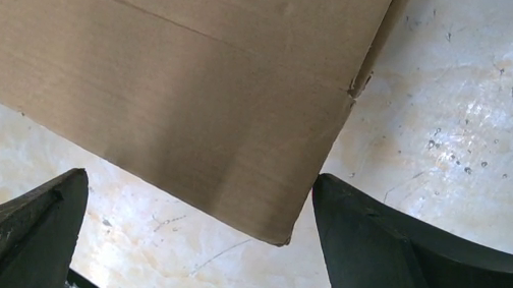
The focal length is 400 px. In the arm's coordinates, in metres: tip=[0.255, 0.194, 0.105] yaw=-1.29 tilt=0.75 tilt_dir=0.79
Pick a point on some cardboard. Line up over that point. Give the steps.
Cardboard: at (183, 27)
Going straight down, the gripper lands at: (195, 182)
Gap right in the image ≈ -0.004 m
Gap up in the image ≈ 0.055 m
Image right, in the arm's axes = (cos(yaw), sin(yaw)) = (cos(-1.29), sin(-1.29)) = (0.277, -0.961)
Image up, in the arm's axes = (-sin(yaw), cos(yaw)) = (0.961, 0.277)
Move = gap right × image right + gap up × image up = -0.004 × (0.277, -0.961) + 0.055 × (0.961, 0.277) = (0.052, 0.019) m
Target = tip + move = (0.255, 0.194) + (0.052, 0.019) = (0.307, 0.213) m
Distance to move = √(0.052² + 0.019²) = 0.055 m
Lined up before moving (within 0.02 m)? 0.055 ≥ 0.02, so no
